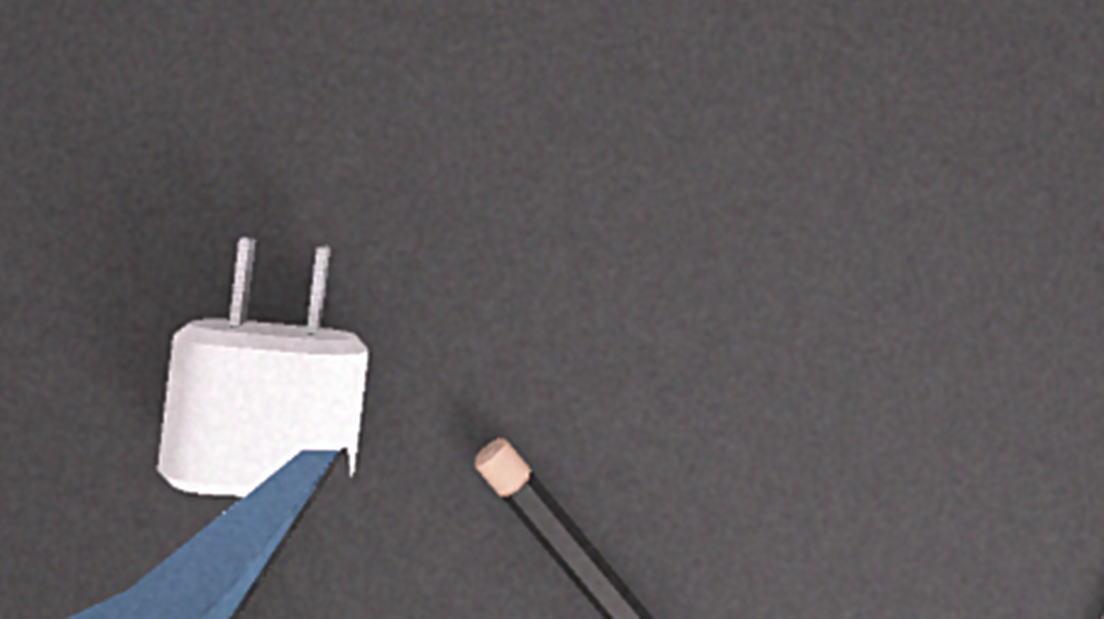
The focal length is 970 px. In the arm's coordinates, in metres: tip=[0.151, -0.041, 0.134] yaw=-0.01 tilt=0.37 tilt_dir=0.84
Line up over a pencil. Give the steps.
Pencil: at (576, 554)
Going straight down, the gripper lands at: (625, 382)
Gap right in the picture: about -0.012 m
Gap up in the picture: about -0.032 m
Picture right, in the arm's axes = (cos(yaw), sin(yaw)) = (cos(-0.01), sin(-0.01)) = (1.000, -0.010)
Picture up, in the arm's axes = (-sin(yaw), cos(yaw)) = (0.010, 1.000)
Move = gap right * picture right + gap up * picture up = -0.012 * (1.000, -0.010) + (-0.032) * (0.010, 1.000) = (-0.012, -0.032) m
Target = tip + move = (0.151, -0.041) + (-0.012, -0.032) = (0.139, -0.073) m
Length of the move = sqrt((-0.012)^2 + (-0.032)^2) = 0.034 m
Lined up already (within 0.02 m)? 0.034 >= 0.02, so no
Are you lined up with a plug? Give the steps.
Plug: at (258, 392)
Going straight down, the gripper lands at: (625, 382)
Gap right in the picture: about -0.067 m
Gap up in the picture: about 0.004 m
Picture right, in the arm's axes = (cos(yaw), sin(yaw)) = (cos(-0.01), sin(-0.01)) = (1.000, -0.010)
Picture up, in the arm's axes = (-sin(yaw), cos(yaw)) = (0.010, 1.000)
Move = gap right * picture right + gap up * picture up = -0.067 * (1.000, -0.010) + 0.004 * (0.010, 1.000) = (-0.067, 0.005) m
Target = tip + move = (0.151, -0.041) + (-0.067, 0.005) = (0.084, -0.036) m
Length of the move = sqrt((-0.067)^2 + 0.005^2) = 0.067 m
Lined up (within 0.02 m)? 0.067 >= 0.02, so no
